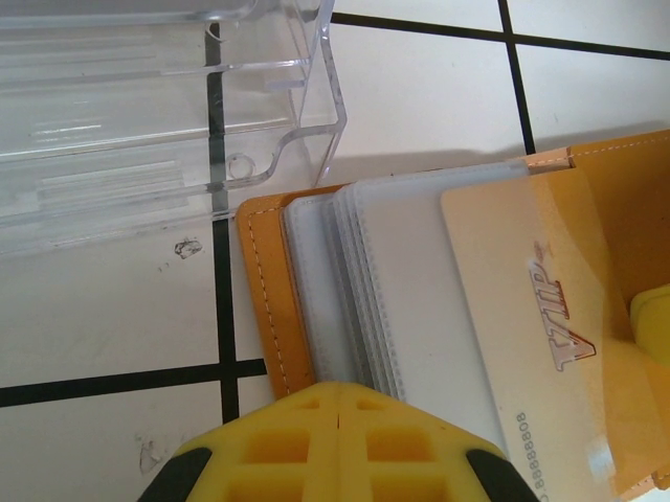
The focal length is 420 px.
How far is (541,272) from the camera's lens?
109mm

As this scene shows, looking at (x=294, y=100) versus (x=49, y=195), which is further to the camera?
(x=294, y=100)

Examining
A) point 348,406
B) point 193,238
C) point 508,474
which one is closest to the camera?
point 508,474

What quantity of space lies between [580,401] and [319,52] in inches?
4.71

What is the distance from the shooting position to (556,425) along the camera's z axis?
102 mm

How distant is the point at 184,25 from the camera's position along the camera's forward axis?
0.11m

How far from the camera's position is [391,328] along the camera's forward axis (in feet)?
0.30

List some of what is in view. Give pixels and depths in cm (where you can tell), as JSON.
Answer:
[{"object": "clear plastic tray", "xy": [136, 115]}, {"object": "card holder", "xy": [267, 282], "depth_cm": 10.0}, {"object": "cream VIP card", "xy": [523, 314], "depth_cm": 10.4}, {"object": "white tiled table", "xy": [419, 94], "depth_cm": 12.8}]

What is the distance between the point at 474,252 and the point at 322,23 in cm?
8.1

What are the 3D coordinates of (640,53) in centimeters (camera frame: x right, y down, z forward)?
(11.8, -7.7, 15.8)

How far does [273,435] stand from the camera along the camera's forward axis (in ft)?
0.23

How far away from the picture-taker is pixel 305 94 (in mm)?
118

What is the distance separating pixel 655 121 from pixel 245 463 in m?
0.18

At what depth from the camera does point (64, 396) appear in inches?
3.52

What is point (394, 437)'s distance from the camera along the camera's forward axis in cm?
7.2

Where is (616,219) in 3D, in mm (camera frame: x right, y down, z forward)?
(85, -10, 123)

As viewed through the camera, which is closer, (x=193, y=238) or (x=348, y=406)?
(x=348, y=406)
